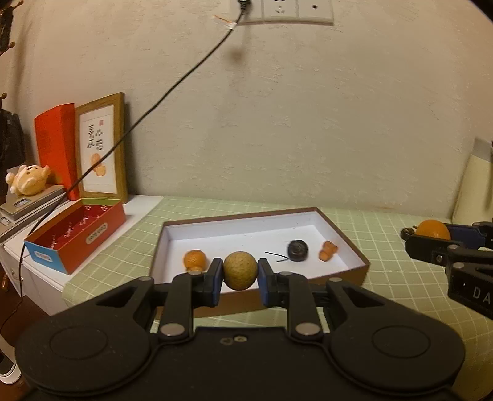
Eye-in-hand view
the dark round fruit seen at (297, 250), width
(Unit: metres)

Roughly 0.038 metres.

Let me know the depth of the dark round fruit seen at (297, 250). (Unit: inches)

Roughly 15.3 inches from the viewpoint.

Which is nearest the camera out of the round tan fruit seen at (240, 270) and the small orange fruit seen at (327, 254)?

The round tan fruit.

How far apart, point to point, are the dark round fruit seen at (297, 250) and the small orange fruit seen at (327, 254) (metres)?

~0.056 metres

